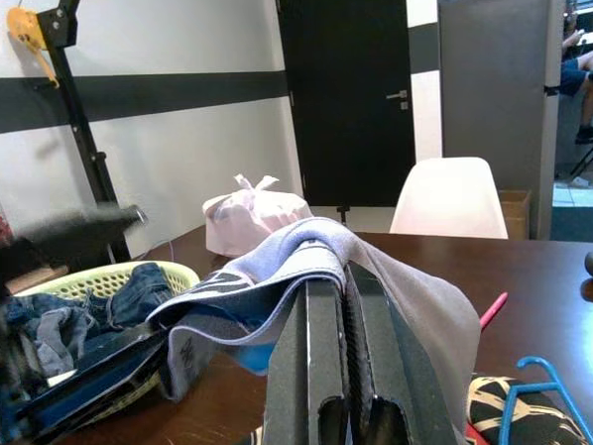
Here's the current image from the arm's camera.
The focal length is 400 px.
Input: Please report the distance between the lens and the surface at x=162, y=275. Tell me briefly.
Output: That's 60.9 cm.
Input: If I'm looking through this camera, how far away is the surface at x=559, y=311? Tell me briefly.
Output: The depth is 50.0 cm.
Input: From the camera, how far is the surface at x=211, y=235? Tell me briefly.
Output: I'd say 84.9 cm.
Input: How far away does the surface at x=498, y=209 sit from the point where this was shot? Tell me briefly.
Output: It's about 111.2 cm away.
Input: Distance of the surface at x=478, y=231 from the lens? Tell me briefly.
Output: 112.7 cm from the camera.
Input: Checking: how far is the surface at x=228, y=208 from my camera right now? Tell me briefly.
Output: That's 79.4 cm.
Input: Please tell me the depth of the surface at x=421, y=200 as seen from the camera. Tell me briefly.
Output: 124.3 cm from the camera.
